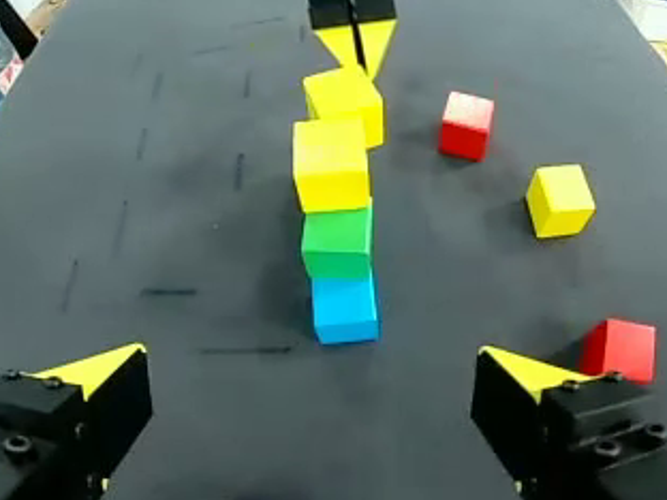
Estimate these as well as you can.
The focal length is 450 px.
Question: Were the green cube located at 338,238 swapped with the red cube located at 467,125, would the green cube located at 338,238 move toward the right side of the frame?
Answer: yes

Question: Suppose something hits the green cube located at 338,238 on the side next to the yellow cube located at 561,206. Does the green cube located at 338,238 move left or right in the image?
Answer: left

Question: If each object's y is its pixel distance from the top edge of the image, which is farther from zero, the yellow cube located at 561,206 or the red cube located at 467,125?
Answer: the yellow cube

